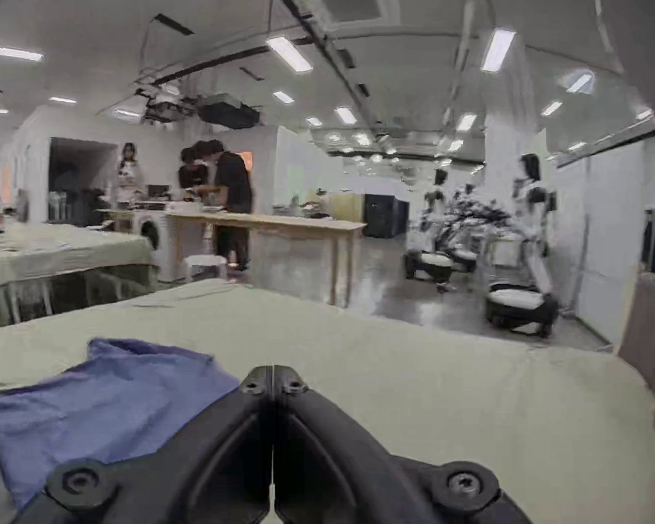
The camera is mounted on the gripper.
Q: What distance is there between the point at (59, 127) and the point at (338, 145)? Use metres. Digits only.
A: 7.556
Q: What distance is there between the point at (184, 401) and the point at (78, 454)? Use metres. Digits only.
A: 0.245
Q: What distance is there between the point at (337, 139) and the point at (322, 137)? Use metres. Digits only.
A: 0.453
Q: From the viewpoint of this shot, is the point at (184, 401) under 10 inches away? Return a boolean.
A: False
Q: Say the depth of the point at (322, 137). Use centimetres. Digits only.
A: 795.9
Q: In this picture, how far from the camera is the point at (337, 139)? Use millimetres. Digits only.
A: 7882
